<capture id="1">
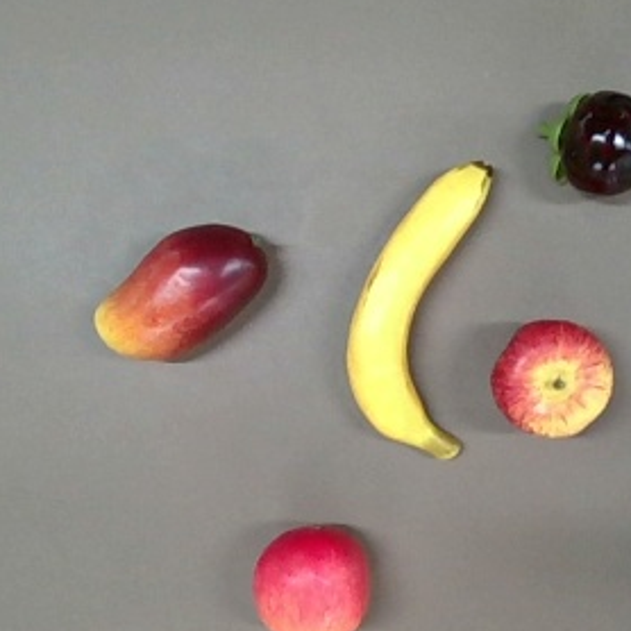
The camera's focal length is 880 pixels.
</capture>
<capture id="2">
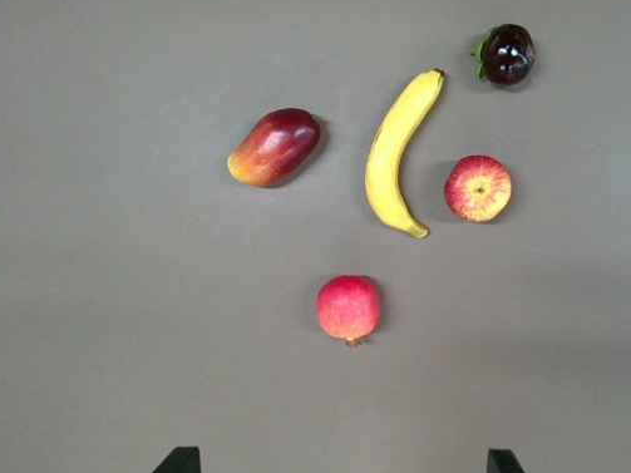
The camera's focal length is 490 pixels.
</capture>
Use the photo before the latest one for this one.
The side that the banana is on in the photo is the right.
